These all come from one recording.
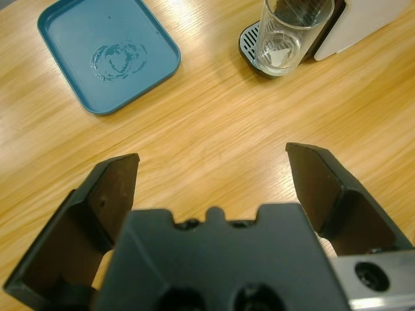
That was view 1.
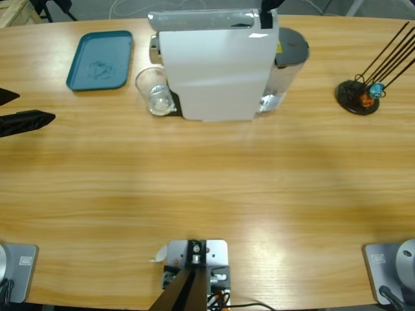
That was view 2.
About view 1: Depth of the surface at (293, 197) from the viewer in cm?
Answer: 27.0 cm
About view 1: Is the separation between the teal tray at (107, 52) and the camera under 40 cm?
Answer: yes
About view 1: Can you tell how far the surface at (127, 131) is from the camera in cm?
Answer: 29.0 cm
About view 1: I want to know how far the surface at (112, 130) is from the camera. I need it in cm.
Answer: 29.1 cm
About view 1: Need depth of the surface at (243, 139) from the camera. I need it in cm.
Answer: 28.4 cm
